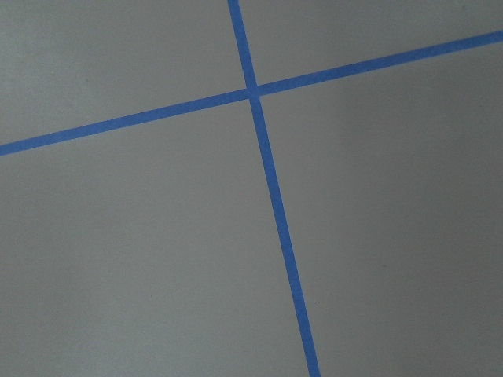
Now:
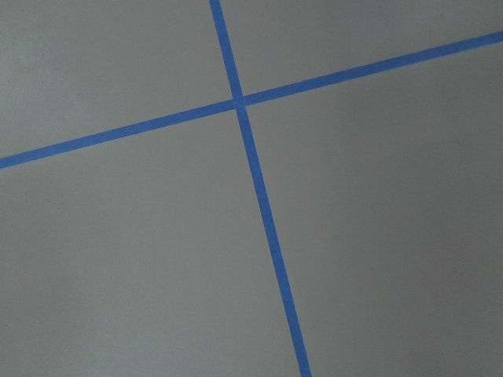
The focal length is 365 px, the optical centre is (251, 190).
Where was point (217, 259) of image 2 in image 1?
[226, 253]
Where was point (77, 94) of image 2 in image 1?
[85, 80]
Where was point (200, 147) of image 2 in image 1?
[211, 137]
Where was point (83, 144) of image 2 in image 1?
[91, 131]
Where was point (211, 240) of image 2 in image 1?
[221, 233]
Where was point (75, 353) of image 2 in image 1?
[78, 345]
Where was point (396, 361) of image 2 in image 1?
[407, 361]
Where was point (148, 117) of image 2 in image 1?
[159, 105]
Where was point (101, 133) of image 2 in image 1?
[110, 121]
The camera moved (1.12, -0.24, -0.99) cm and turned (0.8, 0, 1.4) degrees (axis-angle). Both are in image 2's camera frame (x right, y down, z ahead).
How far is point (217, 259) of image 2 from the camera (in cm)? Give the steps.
In image 1: (226, 253)
Lens distortion: small
Corrected for the turn = (226, 253) rotated by (-0.8, 0, -1.4) degrees = (228, 259)
Shift in x = 228 - 217 = 11 px
Pixels from centre = 228 - 251 = -23 px
Depth = (focal length * move right - pixels from centre * move ahead) / shift = (365 * 1.12 - (-23) * (-0.99)) / 11 = (408.8 - 22.77) / 11 = 386.03 / 11 = 35.1 cm
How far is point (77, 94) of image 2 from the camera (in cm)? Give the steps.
In image 1: (85, 80)
Lens distortion: small
Corrected for the turn = (85, 80) rotated by (-0.8, 0, -1.4) degrees = (83, 90)
Shift in x = 83 - 77 = 6 px, too small to triangulate
Depth ≈ 35.9 cm
